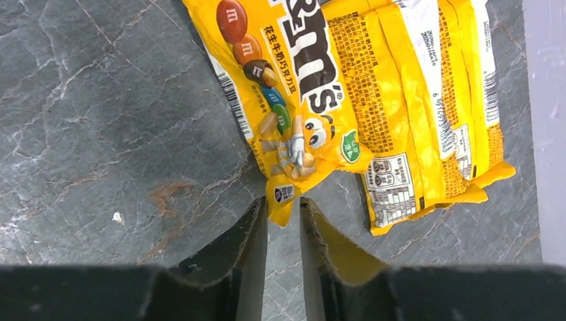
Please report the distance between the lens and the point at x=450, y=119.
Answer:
~0.187 meters
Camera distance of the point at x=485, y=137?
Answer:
~0.202 meters
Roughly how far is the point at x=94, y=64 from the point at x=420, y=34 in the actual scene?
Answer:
~0.137 meters
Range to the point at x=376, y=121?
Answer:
~0.163 meters
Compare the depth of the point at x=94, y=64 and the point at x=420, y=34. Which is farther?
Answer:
The point at x=420, y=34
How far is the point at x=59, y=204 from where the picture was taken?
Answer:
~0.129 meters
